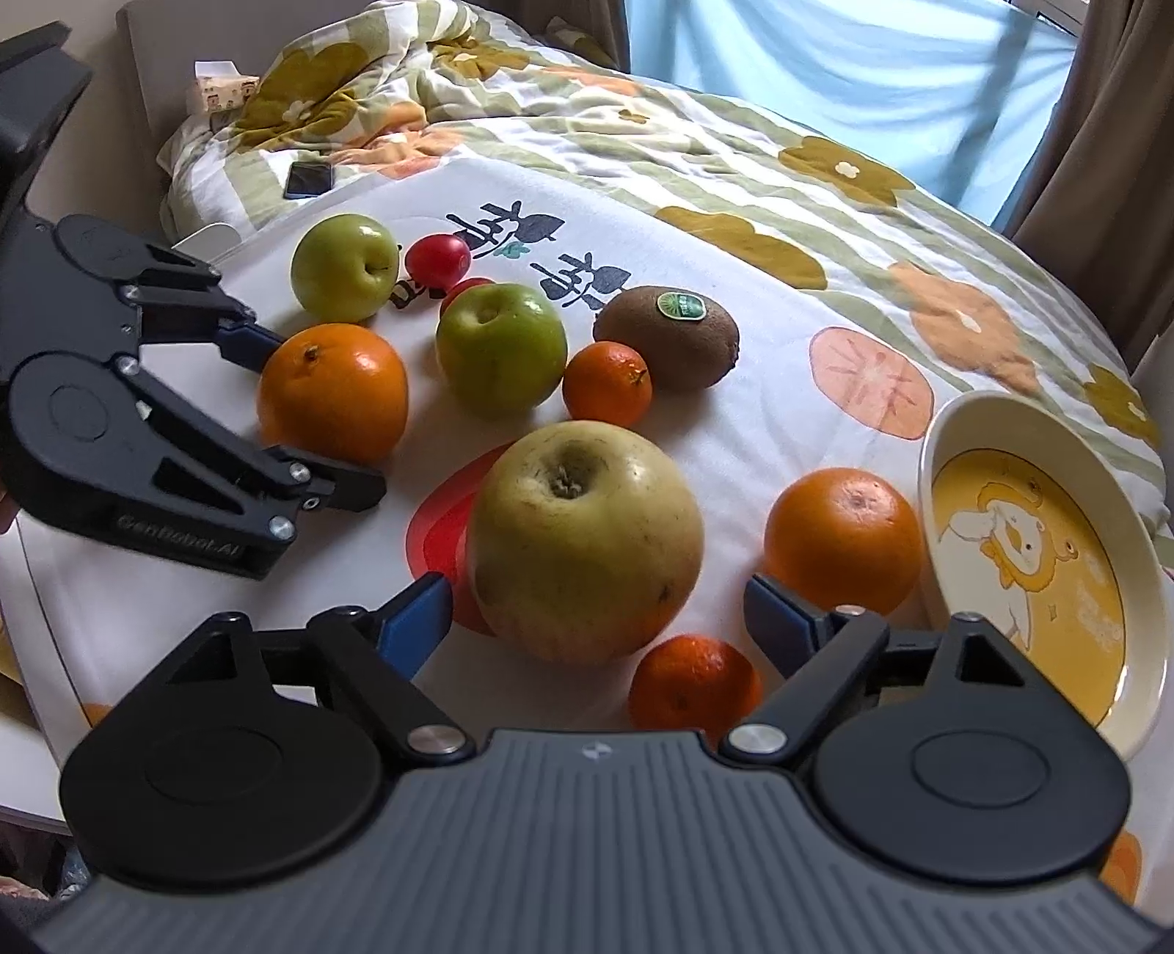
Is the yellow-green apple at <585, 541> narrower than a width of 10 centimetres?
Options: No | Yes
Yes
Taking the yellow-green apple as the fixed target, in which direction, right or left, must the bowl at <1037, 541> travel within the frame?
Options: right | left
left
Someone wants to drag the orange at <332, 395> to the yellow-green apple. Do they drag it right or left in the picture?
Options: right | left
right
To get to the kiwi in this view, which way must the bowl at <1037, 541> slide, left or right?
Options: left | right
left
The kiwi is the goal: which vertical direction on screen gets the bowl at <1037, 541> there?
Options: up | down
up
